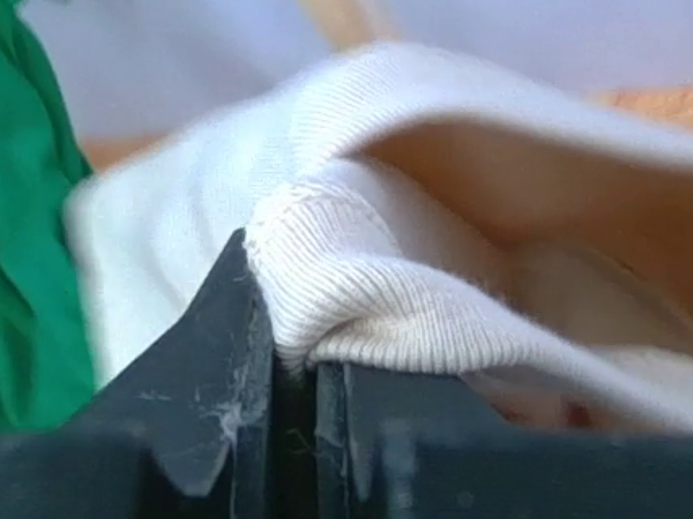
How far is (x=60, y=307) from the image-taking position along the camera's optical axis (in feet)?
1.688

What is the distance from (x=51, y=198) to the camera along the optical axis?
511mm

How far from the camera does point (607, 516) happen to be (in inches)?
1.34

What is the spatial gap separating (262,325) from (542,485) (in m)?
0.076

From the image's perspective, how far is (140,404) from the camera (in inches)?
3.50

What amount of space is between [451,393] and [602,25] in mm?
489

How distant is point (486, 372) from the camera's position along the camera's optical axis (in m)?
0.100

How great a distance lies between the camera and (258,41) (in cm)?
61.1

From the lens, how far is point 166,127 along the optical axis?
723 millimetres

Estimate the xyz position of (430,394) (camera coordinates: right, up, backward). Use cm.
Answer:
(0.7, -1.1, -9.0)

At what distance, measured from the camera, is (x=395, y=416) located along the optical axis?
0.084 m

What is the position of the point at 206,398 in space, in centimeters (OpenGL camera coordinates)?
(-1.2, -1.2, -9.0)

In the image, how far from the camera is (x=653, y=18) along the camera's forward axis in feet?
1.751

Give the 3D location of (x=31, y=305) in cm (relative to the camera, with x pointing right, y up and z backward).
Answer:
(-15.5, -2.2, -51.6)
